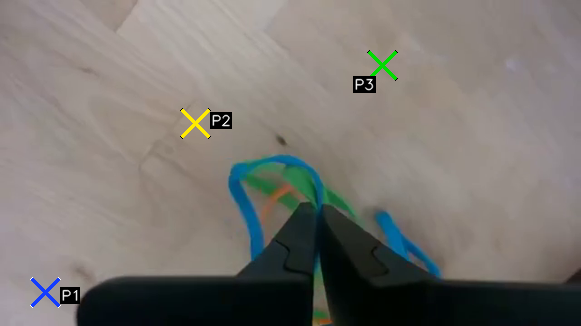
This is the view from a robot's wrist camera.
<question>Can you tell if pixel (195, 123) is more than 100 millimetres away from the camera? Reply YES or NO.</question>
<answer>YES</answer>
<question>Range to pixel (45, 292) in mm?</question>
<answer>159</answer>
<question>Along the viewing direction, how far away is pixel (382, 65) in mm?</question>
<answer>146</answer>
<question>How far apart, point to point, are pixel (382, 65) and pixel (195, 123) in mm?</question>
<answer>98</answer>
